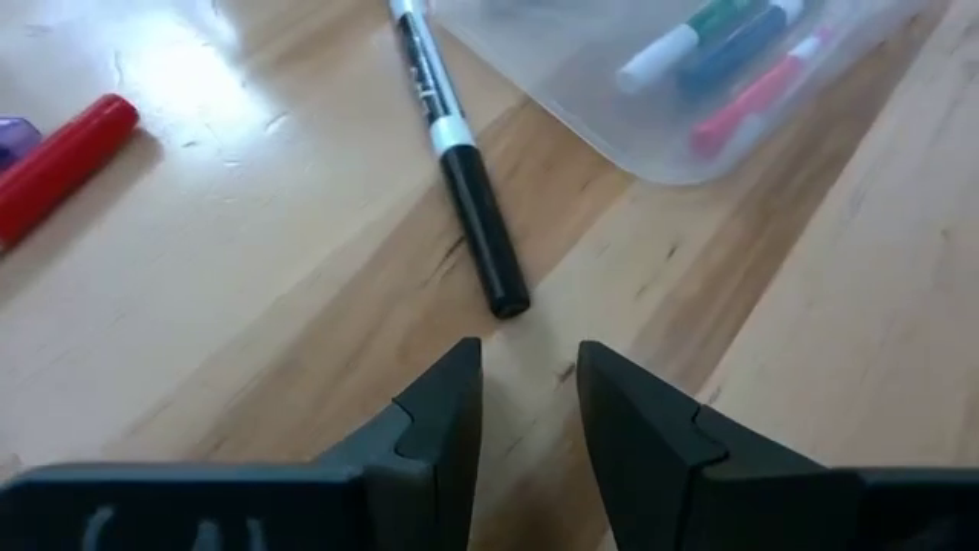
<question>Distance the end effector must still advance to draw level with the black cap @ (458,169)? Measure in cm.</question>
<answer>3.9 cm</answer>
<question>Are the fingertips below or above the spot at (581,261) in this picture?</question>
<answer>below</answer>
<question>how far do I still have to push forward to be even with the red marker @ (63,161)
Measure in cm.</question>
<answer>3.4 cm</answer>
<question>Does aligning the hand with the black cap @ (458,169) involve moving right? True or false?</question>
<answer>false</answer>
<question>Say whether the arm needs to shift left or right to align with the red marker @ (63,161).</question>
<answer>left</answer>
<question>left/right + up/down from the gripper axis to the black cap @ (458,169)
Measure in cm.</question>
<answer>2.0 cm to the left; 3.8 cm up</answer>
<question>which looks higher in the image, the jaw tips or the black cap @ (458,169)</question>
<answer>the black cap @ (458,169)</answer>
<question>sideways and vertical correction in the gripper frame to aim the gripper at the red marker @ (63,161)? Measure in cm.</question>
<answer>12.2 cm to the left; 4.1 cm up</answer>
